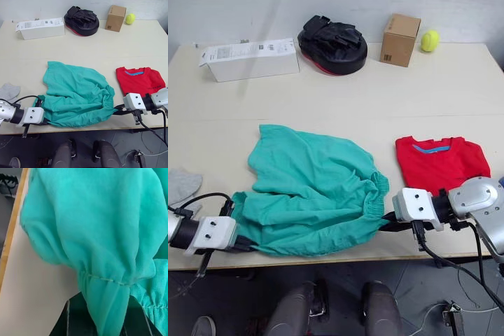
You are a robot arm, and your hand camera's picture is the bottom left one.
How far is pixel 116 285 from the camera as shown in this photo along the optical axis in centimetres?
6.9

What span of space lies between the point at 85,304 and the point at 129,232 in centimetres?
2.3

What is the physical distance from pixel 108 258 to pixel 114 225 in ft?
0.03

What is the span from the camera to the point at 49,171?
0.09 metres

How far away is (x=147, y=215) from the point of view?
79mm

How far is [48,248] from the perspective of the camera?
90 millimetres

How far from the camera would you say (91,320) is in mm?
68

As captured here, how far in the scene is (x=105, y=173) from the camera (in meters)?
0.08

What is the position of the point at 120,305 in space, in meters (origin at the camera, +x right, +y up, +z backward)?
(0.009, -0.014, -0.067)

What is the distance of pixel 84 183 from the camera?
84 mm

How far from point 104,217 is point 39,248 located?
2.6cm

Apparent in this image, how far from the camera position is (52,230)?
3.43 inches

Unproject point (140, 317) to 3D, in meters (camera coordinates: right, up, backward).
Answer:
(0.014, -0.017, -0.069)

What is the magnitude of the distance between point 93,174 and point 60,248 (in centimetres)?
2.5

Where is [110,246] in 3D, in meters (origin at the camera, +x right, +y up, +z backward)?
(0.007, 0.001, -0.074)

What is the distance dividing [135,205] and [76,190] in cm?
1.9

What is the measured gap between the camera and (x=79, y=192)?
8.3 centimetres
